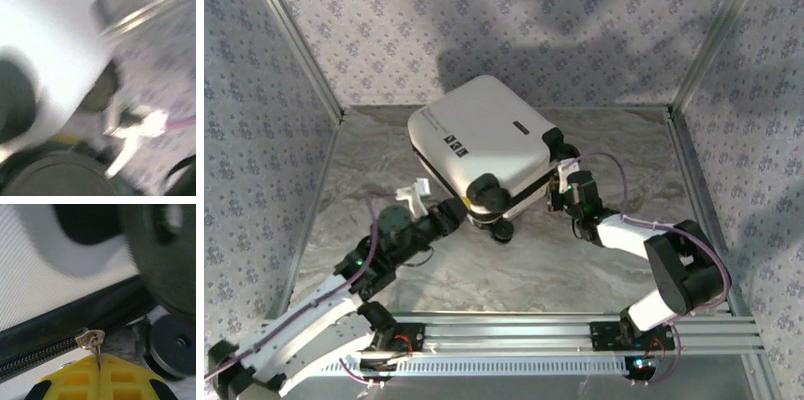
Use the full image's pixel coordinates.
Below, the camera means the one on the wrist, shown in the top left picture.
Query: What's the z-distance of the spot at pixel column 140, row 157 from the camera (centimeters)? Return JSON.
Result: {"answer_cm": 85.2}
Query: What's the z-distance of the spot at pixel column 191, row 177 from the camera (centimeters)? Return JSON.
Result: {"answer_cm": 31.9}
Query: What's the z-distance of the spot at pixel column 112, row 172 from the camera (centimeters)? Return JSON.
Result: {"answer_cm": 33.7}
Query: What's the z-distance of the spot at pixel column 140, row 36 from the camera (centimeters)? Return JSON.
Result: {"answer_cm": 93.6}
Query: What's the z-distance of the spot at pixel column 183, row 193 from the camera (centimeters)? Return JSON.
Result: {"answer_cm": 31.9}
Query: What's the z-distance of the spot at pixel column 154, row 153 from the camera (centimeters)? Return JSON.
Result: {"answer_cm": 83.8}
